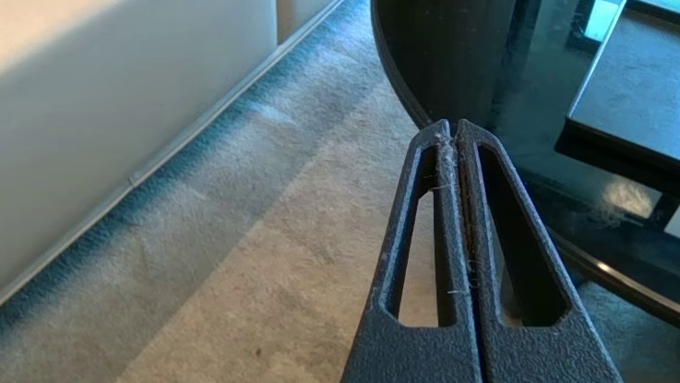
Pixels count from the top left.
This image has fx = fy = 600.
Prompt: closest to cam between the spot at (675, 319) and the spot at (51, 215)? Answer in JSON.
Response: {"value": "spot at (675, 319)"}

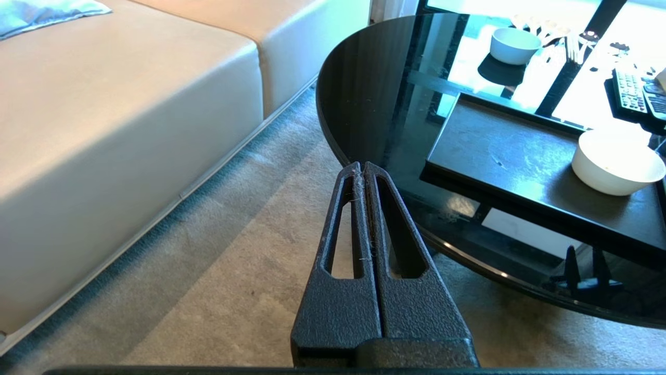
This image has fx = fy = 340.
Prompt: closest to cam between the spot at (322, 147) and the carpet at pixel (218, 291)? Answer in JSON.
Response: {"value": "carpet at pixel (218, 291)"}

